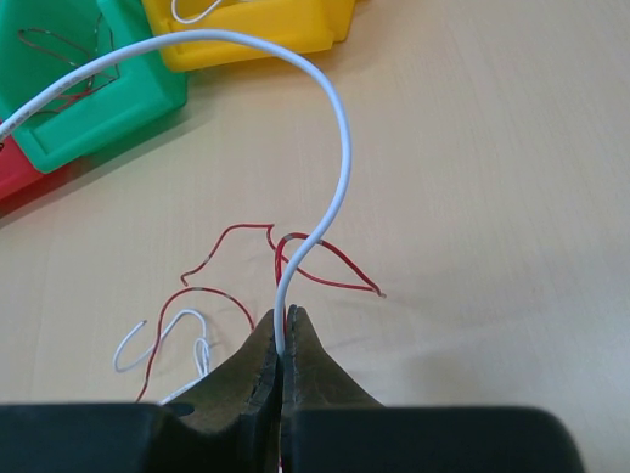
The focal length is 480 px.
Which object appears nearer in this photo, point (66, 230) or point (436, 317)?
point (436, 317)

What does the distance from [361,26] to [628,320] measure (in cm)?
20.4

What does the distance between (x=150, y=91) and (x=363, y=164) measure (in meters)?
0.144

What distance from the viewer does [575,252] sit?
0.592ft

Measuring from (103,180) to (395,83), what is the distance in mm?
220

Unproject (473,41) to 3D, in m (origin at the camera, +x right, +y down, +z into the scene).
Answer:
(0.077, -0.094, 0.238)

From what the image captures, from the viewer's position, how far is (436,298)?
0.199m

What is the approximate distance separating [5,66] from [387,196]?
283 mm

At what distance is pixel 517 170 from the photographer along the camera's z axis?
0.668 ft

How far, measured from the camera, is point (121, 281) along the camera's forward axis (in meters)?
0.295

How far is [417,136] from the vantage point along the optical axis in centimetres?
23.3

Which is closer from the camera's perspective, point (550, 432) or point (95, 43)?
point (550, 432)

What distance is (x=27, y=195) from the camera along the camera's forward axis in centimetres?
39.2

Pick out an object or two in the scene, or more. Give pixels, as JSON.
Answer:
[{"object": "white wire", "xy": [346, 146]}]

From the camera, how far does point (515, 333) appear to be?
0.588ft

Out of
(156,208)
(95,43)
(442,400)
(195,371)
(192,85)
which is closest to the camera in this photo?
(442,400)

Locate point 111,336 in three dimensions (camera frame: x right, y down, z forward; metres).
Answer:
(-0.122, 0.060, 0.281)

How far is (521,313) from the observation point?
0.181 m
